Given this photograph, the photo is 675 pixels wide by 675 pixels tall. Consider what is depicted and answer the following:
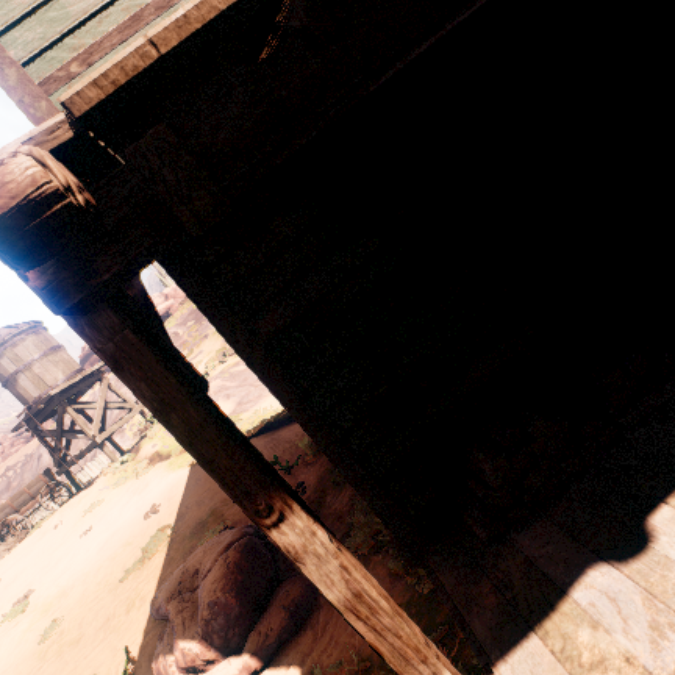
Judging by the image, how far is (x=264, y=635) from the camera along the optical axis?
5922mm

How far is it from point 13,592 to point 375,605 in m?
16.4

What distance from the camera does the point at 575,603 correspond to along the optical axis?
2.43m

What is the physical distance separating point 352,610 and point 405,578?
155 inches

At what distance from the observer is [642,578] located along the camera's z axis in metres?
2.29

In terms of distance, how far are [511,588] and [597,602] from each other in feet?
1.79

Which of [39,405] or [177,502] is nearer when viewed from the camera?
[177,502]

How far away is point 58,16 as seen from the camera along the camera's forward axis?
10.6 feet

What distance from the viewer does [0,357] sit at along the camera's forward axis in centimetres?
1903

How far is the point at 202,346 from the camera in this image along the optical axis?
1231 inches

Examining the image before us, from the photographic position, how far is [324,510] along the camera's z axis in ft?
27.7

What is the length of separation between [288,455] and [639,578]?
10531 millimetres

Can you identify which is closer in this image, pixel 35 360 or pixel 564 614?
pixel 564 614

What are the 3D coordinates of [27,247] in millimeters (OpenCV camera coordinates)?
(-658, -190, 1097)

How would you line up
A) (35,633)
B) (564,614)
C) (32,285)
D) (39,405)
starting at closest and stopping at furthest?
(32,285)
(564,614)
(35,633)
(39,405)

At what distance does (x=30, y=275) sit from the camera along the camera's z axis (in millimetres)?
1360

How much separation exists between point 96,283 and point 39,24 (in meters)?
2.85

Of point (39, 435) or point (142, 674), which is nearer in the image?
point (142, 674)

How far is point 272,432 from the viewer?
1460 centimetres

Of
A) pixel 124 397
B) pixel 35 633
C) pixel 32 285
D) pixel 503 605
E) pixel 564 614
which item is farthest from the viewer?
pixel 124 397

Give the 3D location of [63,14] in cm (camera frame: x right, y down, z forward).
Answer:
(-171, -202, 324)

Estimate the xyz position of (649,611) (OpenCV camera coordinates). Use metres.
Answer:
(1.38, 1.22, 2.14)

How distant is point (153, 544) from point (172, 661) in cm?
508
